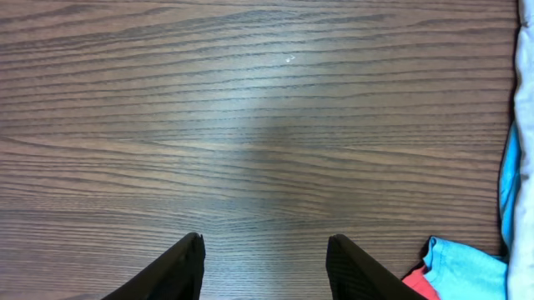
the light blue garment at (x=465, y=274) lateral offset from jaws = right: 196 mm
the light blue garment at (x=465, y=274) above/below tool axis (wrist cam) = down: 149 mm
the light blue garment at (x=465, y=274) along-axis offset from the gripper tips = 117 mm
